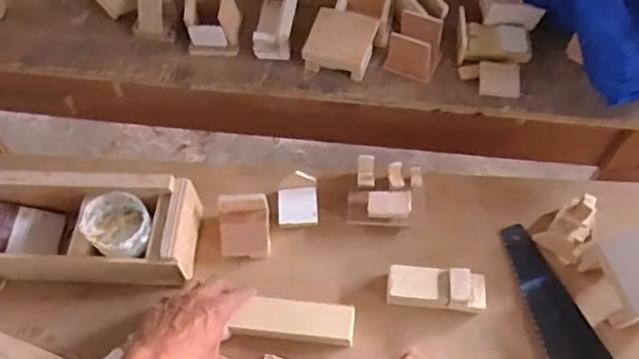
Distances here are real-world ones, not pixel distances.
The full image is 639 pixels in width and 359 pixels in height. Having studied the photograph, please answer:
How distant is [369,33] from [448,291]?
347 millimetres

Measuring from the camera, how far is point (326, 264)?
684 millimetres

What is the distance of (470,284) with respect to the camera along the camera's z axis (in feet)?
2.071

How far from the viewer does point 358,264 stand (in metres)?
0.684

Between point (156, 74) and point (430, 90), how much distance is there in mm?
372

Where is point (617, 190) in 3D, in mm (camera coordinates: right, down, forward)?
(359, 13, 694)

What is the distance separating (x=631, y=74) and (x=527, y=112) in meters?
0.133

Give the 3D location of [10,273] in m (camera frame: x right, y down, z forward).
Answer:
(-0.339, 0.103, 0.633)

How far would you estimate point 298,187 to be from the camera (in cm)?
71.0

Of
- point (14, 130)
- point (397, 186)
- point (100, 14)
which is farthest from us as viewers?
point (14, 130)

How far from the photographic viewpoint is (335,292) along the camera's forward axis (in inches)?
26.47

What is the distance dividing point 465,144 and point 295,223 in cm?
39.4

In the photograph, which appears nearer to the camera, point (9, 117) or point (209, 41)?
point (209, 41)

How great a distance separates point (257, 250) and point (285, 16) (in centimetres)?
31.9

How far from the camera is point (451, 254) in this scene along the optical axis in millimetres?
677

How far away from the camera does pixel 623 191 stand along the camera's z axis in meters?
0.695

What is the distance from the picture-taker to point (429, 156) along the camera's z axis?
1.595m

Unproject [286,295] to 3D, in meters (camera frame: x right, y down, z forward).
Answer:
(-0.039, 0.136, 0.677)

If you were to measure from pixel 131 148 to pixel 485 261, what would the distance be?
4.130ft

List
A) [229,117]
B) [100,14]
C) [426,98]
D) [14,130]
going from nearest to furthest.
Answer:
[426,98], [100,14], [229,117], [14,130]

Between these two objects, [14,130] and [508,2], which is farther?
[14,130]

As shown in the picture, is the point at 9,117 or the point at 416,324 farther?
the point at 9,117

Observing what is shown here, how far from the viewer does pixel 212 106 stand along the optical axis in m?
0.967
